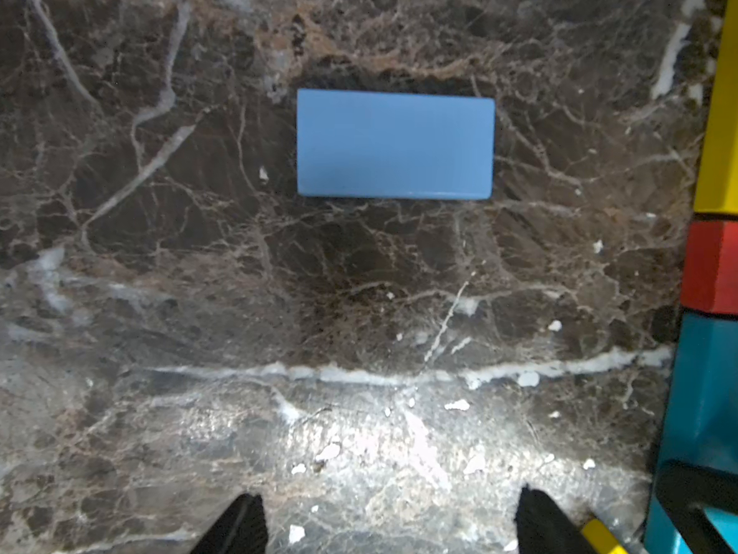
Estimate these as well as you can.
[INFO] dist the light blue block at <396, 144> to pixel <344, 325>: 5.9 centimeters.
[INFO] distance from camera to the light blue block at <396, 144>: 12.7 centimeters.
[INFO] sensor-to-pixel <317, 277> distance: 14.4 centimeters.
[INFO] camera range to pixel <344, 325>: 14.6 centimeters.
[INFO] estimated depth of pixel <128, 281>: 14.0 centimeters.
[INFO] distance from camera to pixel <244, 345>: 14.5 centimeters.
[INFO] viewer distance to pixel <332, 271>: 14.4 centimeters.
